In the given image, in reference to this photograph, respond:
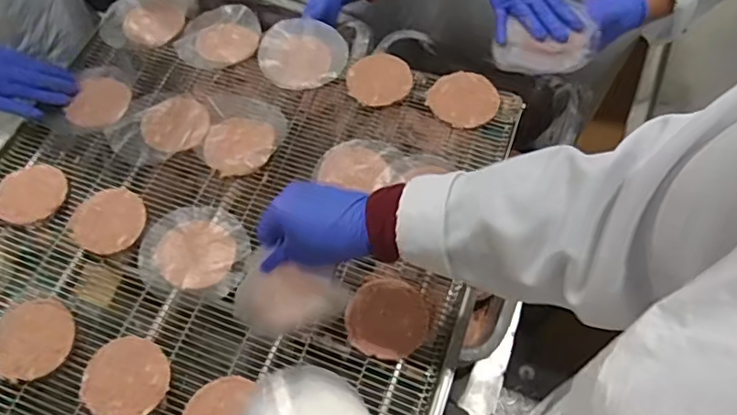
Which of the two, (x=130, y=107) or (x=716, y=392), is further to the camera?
(x=130, y=107)

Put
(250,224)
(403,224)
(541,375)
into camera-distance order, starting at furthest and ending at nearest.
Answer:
(541,375) → (250,224) → (403,224)

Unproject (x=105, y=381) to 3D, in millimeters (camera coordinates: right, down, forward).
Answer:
(-269, 178, 568)

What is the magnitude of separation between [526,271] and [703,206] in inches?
4.87

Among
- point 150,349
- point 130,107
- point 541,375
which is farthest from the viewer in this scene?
point 541,375

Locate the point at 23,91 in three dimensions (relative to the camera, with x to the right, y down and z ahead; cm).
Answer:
(-44.0, -14.8, 71.1)

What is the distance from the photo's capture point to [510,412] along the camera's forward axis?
4.208ft

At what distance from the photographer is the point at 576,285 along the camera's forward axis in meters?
0.399

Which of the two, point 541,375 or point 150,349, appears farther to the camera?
point 541,375

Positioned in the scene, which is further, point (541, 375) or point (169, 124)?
point (541, 375)

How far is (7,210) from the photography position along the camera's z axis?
2.170 feet

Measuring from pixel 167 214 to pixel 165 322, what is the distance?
0.435 ft

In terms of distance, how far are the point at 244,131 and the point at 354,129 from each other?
140 millimetres

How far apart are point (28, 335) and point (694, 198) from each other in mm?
628

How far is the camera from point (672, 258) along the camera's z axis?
353mm

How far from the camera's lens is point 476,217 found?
0.426 m

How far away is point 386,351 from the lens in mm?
578

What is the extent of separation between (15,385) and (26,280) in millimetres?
118

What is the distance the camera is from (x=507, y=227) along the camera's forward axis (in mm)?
414

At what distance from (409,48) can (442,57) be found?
6.2 cm

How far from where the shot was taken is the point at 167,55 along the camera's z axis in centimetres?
77.6

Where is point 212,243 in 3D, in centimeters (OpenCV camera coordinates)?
(-17.9, 4.1, 64.3)

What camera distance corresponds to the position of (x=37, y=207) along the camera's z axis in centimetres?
66.1
